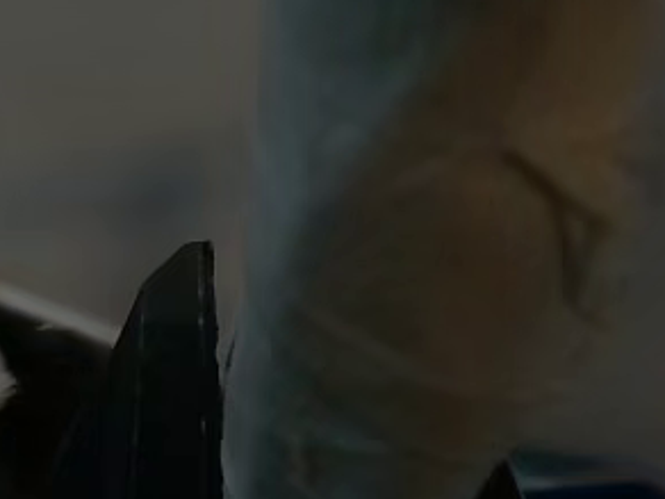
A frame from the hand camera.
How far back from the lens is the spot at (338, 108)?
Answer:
5.7 cm.
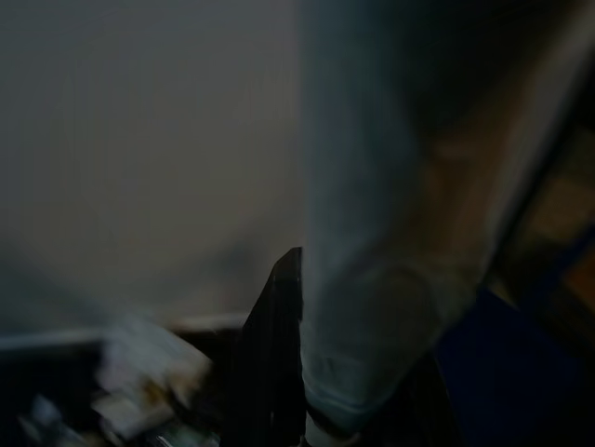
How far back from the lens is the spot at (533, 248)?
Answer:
84.2 cm.
